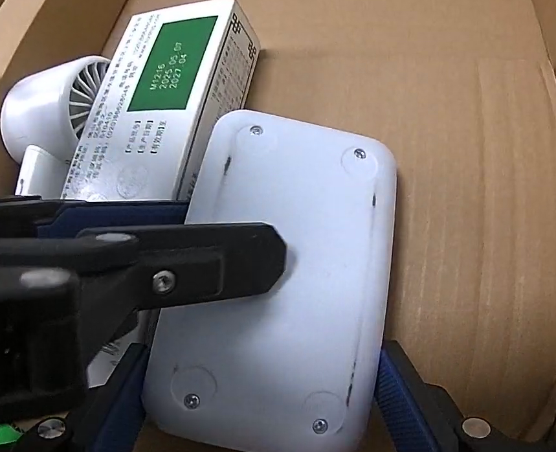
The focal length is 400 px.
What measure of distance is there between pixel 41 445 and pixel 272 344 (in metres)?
0.065

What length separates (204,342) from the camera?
4.11 inches

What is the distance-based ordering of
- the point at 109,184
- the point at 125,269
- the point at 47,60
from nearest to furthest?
the point at 125,269 < the point at 109,184 < the point at 47,60

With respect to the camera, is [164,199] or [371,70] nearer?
[164,199]

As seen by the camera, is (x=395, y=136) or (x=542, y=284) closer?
(x=542, y=284)

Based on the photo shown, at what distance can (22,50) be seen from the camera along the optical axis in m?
0.186

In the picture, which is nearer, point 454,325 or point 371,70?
point 454,325

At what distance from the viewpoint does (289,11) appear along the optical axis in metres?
0.207

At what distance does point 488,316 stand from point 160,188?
5.01 inches

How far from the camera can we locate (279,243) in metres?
0.106

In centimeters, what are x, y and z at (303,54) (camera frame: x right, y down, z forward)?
(1.4, -8.9, 19.4)

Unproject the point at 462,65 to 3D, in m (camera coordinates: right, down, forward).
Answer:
(0.087, -0.076, 0.164)

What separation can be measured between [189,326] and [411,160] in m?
0.109

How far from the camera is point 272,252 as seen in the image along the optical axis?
0.344ft

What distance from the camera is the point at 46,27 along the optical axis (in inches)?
7.74

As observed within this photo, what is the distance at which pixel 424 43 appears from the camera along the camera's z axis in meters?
0.174

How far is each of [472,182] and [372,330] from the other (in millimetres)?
80

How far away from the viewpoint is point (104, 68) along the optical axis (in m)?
0.178

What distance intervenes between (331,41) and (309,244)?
0.420 feet

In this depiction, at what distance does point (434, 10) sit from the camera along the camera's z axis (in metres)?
0.178

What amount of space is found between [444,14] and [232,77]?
0.381ft

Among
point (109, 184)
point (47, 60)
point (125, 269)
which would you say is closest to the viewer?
point (125, 269)

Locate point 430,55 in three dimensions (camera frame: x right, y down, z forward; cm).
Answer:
(7.4, -8.3, 17.1)
